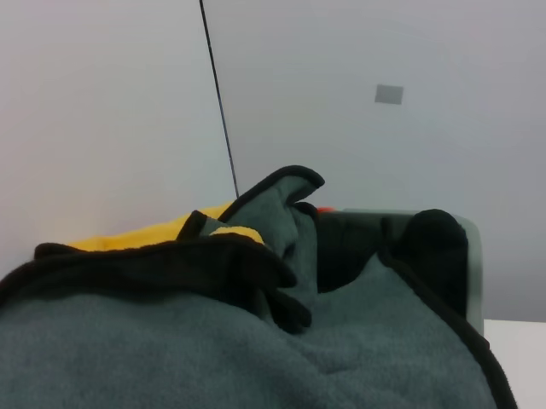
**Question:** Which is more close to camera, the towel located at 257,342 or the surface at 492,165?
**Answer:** The towel located at 257,342

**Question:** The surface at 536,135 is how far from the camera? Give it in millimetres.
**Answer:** 574 mm

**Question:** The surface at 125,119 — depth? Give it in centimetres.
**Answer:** 46.0 cm

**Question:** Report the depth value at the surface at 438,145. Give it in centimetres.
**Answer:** 59.5 cm

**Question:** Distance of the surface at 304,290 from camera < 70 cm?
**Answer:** Yes

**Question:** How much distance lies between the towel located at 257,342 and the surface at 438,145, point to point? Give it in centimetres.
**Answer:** 43.7 cm

